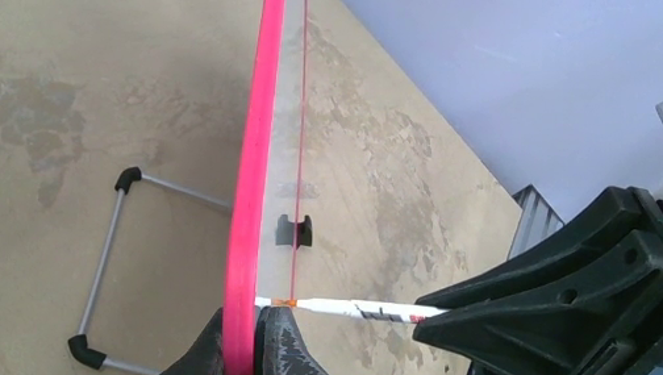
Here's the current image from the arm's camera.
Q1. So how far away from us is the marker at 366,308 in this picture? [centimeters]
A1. about 30.9 cm

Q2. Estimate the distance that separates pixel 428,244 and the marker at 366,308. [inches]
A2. about 14.0 in

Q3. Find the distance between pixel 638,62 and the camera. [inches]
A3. about 29.8 in

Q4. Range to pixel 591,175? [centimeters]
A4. about 84.7 cm

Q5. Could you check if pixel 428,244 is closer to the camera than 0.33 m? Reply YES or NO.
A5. NO

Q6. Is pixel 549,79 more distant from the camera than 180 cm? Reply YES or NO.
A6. NO

